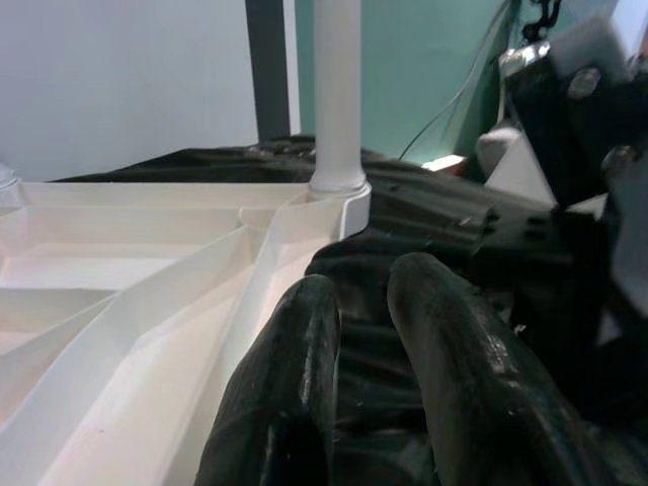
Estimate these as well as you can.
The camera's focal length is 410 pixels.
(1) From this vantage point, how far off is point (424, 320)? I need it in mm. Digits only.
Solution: 75
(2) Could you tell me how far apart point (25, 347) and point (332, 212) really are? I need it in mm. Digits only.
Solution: 185
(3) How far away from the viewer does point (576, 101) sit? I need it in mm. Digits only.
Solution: 116
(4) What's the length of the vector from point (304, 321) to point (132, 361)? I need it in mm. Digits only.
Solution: 155
